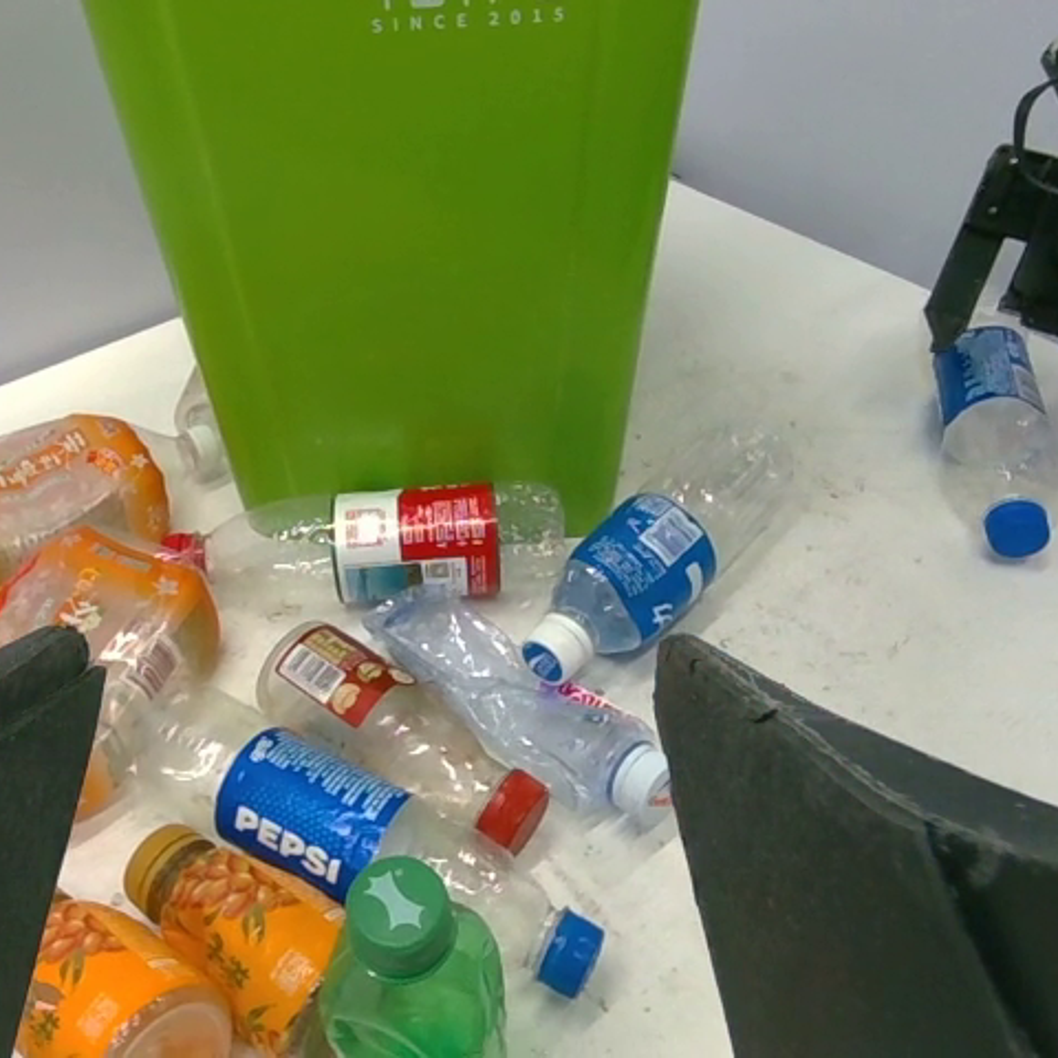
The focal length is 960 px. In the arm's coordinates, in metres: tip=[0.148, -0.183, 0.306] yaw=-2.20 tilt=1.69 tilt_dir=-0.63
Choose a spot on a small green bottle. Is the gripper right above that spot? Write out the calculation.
Small green bottle: pixel (411, 1001)
Where the gripper would land: below the picture
Offset right in the picture: about -0.004 m
Offset up in the picture: about 0.011 m
Picture right, in the arm's axes = (cos(yaw), sin(yaw)) = (cos(-2.20), sin(-2.20)) = (-0.589, -0.808)
Picture up, in the arm's axes = (-sin(yaw), cos(yaw)) = (0.808, -0.589)
Move = offset right * picture right + offset up * picture up = -0.004 * (-0.589, -0.808) + 0.011 * (0.808, -0.589) = (0.011, -0.003) m
Goal = tip + move = (0.148, -0.183) + (0.011, -0.003) = (0.159, -0.186) m
Distance to move = sqrt(0.011^2 + (-0.003)^2) = 0.011 m
Lined up (within 0.02 m)? 0.011 < 0.02, so yes
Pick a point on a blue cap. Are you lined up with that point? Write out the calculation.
Blue cap: pixel (574, 948)
Where the gripper would land: below the picture
Offset right in the picture: about 0.054 m
Offset up in the picture: about 0.064 m
Picture right, in the arm's axes = (cos(yaw), sin(yaw)) = (cos(-2.20), sin(-2.20)) = (-0.589, -0.808)
Picture up, in the arm's axes = (-sin(yaw), cos(yaw)) = (0.808, -0.589)
Move = offset right * picture right + offset up * picture up = 0.054 * (-0.589, -0.808) + 0.064 * (0.808, -0.589) = (0.020, -0.081) m
Goal = tip + move = (0.148, -0.183) + (0.020, -0.081) = (0.168, -0.264) m
Distance to move = sqrt(0.020^2 + (-0.081)^2) = 0.083 m
Lined up (within 0.02 m)? 0.083 >= 0.02, so no
